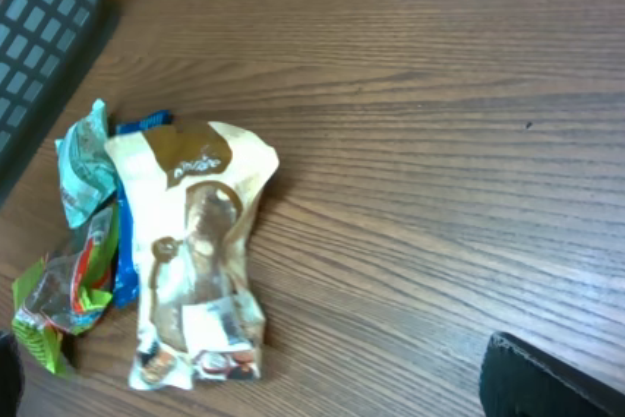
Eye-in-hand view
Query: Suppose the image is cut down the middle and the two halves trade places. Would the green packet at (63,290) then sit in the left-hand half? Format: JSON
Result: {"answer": "no"}
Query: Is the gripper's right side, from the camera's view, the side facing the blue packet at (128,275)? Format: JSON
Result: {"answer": "no"}
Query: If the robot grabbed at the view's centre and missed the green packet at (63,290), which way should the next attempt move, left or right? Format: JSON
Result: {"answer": "left"}
